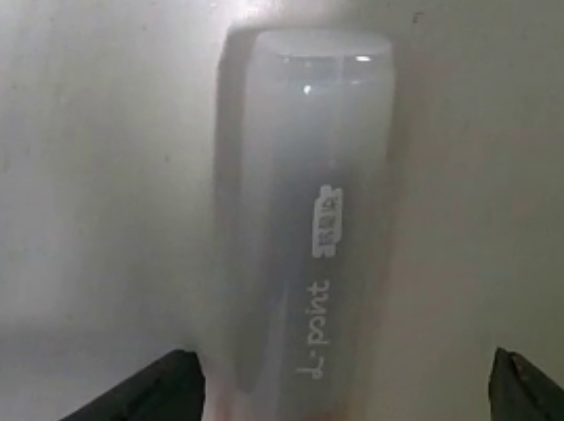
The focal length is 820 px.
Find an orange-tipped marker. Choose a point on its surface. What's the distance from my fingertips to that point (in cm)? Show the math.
Where the fingertips would meet: at (343, 365), depth ≈ 14.9 cm
Orange-tipped marker: at (298, 388), depth ≈ 14.7 cm
Forward = object depth - fingertip depth = 14.7 - 14.9 = -0.2 cm
Right of the fingertips ≈ -0.8 cm
Down from the fingertips ≈ 0.4 cm
Total distance = sqrt(forward^2 + right^2 + down^2) = sqrt((-0.2)^2 + (-0.8)^2 + 0.4^2) = 0.9 cm
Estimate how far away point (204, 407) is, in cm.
15.6
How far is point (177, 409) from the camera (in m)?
0.132
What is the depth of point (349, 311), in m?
0.146
